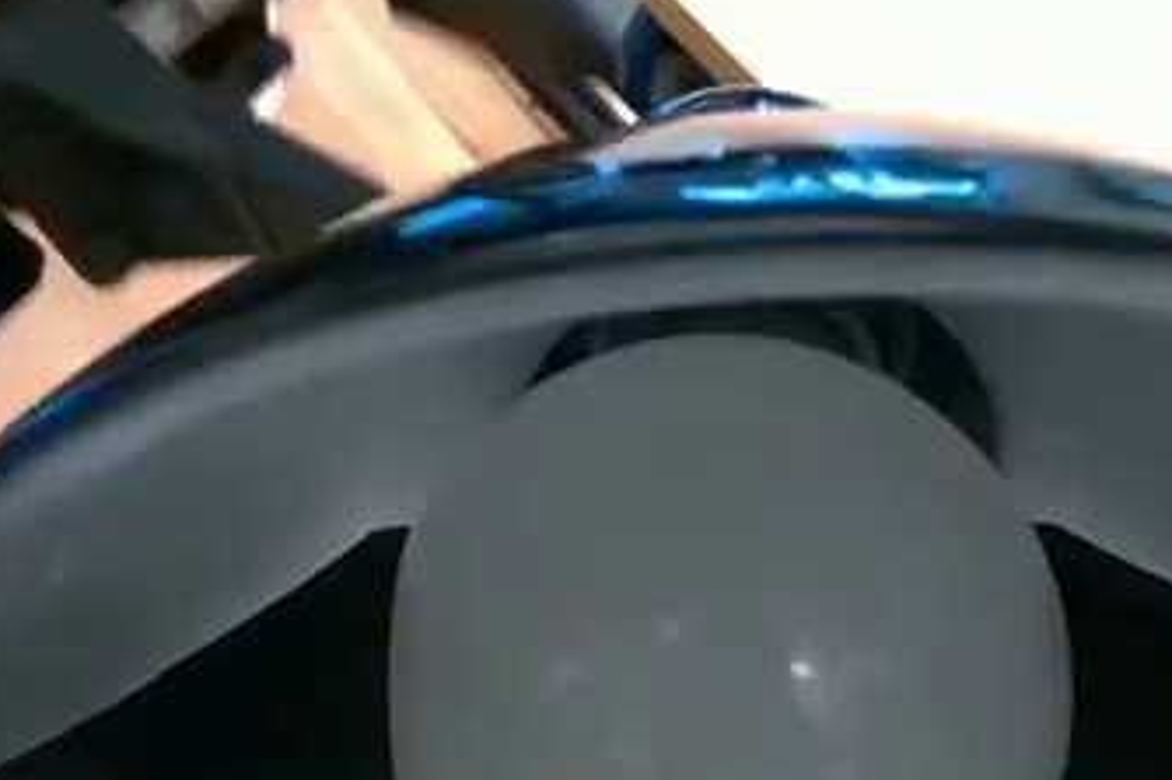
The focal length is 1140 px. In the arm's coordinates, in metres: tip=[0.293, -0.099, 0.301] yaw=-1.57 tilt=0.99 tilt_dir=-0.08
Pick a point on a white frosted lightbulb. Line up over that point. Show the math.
White frosted lightbulb: at (697, 631)
Going straight down, the gripper lands at: (722, 580)
Gap right in the picture ≈ -0.007 m
Gap up in the picture ≈ -0.014 m
Picture right, in the arm's axes = (cos(yaw), sin(yaw)) = (cos(-1.57), sin(-1.57)) = (0.001, -1.000)
Picture up, in the arm's axes = (-sin(yaw), cos(yaw)) = (1.000, 0.001)
Move = gap right · picture right + gap up · picture up = -0.007 · (0.001, -1.000) + (-0.014) · (1.000, 0.001) = (-0.014, 0.007) m
Goal = tip + move = (0.293, -0.099) + (-0.014, 0.007) = (0.279, -0.092) m
Length of the move = √((-0.014)² + 0.007²) = 0.016 m
Lined up before the move (within 0.02 m)? 0.016 < 0.02, so yes
